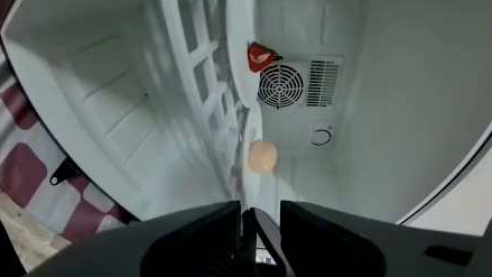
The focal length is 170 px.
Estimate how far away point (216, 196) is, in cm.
31.3
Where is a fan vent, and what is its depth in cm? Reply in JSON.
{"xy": [280, 85], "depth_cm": 27.4}
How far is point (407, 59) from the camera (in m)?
0.140
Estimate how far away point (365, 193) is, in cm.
22.4
